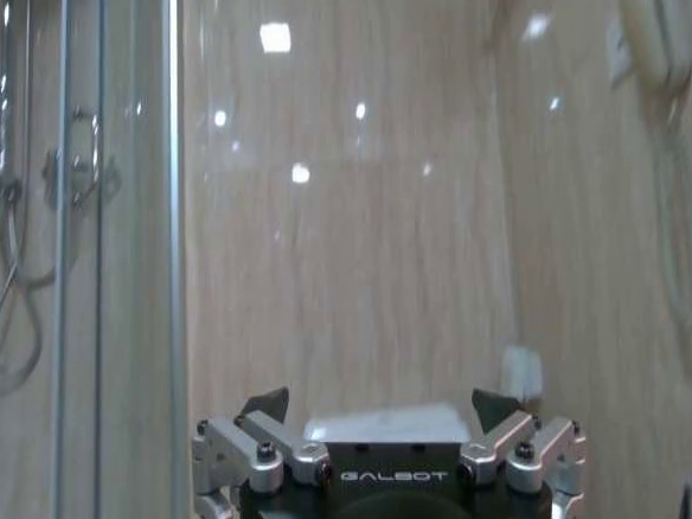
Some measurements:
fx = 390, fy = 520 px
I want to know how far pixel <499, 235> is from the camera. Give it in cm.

122.2 cm.

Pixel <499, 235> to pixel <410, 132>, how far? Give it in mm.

384 mm.

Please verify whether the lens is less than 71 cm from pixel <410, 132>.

No.

